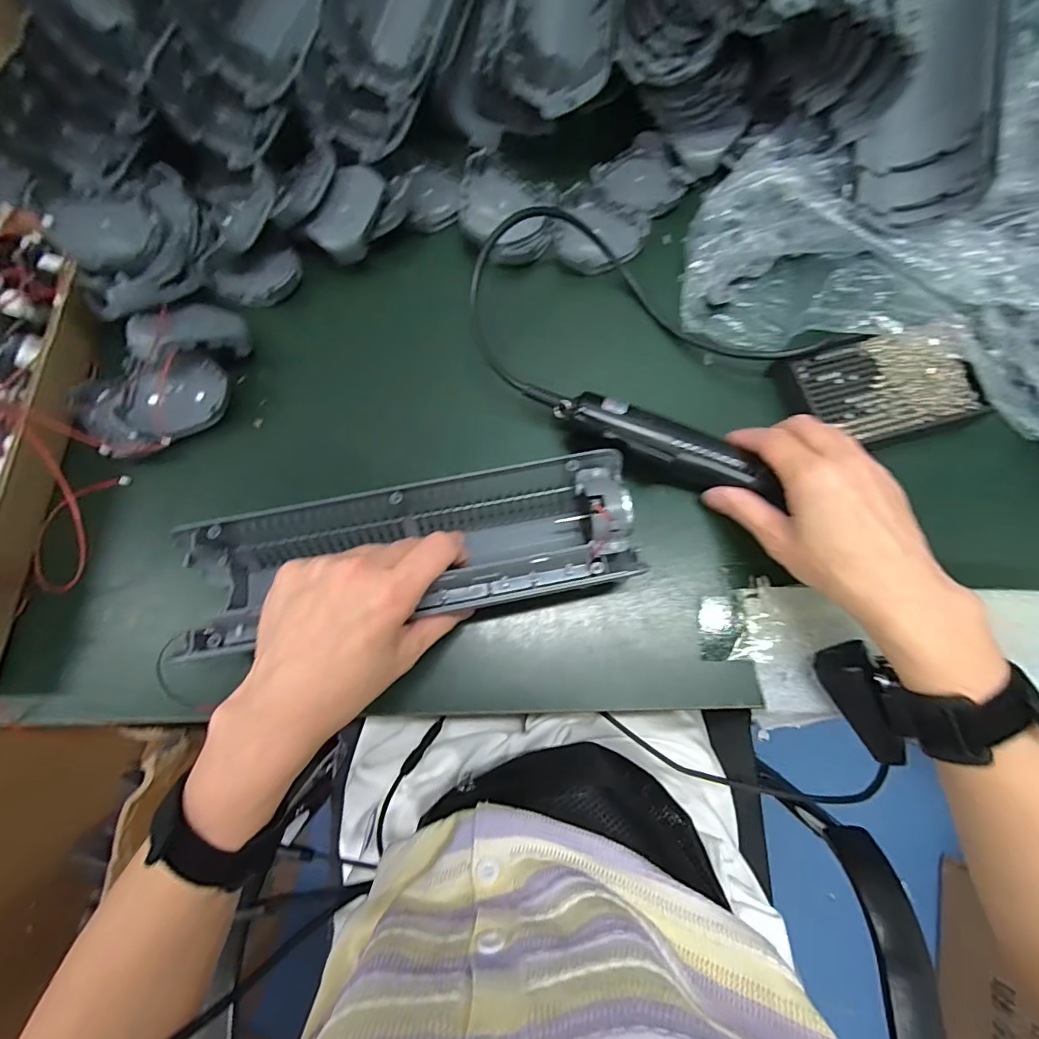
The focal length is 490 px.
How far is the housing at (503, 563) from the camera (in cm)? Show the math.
Opposite edges: (179, 651), (646, 568)
Real span ≈ 31.8 cm
Span in pixels = √((646 − 179)² + (651 − 568)²) = 474 px
Depth = focal length × real span ÷ span in pixels = 490 × 31.8 ÷ 474 = 32.9 cm
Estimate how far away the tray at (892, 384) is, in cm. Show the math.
Opposite edges: (789, 412), (966, 363)
Real span ≈ 14.2 cm
Span in pixels = √((966 − 789)² + (412 − 363)²) = 184 px
Depth = focal length × real span ÷ span in pixels = 490 × 14.2 ÷ 184 = 37.8 cm
